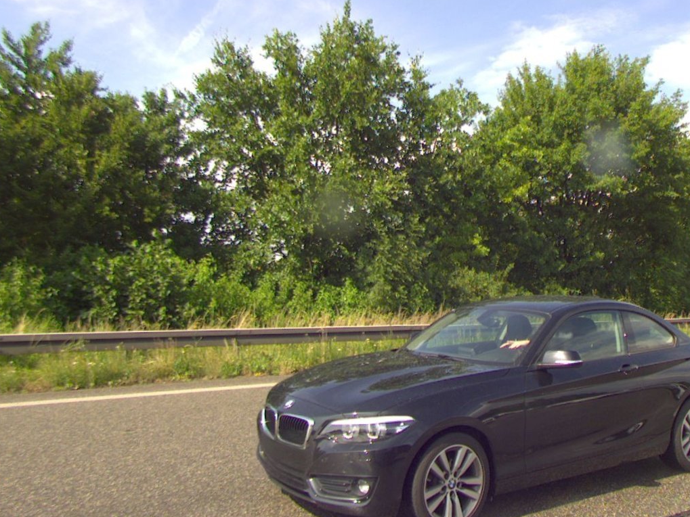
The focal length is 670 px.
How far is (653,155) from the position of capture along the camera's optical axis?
2261 cm

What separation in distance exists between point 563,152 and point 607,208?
3.91 meters

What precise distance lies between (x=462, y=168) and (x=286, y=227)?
7995 millimetres

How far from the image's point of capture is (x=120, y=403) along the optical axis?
8818mm

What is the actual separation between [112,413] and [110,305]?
621 cm

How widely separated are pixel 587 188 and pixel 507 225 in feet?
9.26

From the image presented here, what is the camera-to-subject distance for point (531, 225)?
893 inches

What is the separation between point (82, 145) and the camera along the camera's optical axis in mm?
17339

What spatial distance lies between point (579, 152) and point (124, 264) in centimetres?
1386

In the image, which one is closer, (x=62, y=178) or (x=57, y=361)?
(x=57, y=361)

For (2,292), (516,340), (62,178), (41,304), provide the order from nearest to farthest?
(516,340), (2,292), (41,304), (62,178)

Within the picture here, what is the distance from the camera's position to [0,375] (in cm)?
1026

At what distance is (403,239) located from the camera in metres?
18.8

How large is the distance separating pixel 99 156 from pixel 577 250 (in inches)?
608

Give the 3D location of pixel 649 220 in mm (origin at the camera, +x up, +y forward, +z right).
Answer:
(1441, 25758, 12057)

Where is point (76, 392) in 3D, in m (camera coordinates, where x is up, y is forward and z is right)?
(-1.80, 9.68, -3.72)

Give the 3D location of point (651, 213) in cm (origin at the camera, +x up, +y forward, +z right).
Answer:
(161, 2406, 1131)

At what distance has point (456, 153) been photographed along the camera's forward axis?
72.7 ft

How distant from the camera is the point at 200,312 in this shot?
15.4 m

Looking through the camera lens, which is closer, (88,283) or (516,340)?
(516,340)

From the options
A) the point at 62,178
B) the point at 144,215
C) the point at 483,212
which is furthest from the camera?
the point at 483,212

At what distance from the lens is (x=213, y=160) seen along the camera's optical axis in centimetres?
2004

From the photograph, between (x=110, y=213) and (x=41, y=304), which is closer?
(x=41, y=304)
